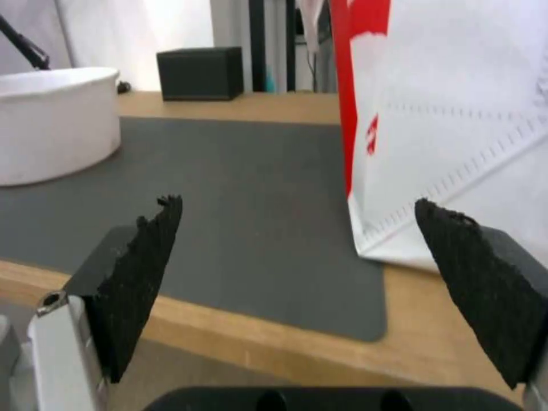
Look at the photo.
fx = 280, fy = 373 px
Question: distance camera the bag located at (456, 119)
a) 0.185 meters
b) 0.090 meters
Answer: a

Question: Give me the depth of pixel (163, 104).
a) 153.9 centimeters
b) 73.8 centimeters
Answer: b

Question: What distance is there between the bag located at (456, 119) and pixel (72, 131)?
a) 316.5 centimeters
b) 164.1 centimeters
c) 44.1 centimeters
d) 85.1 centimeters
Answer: c

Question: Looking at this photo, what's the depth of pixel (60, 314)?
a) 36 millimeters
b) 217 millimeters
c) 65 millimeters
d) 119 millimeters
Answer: c

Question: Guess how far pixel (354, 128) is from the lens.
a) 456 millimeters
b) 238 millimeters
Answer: b

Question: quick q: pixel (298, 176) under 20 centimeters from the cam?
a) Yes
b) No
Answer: b

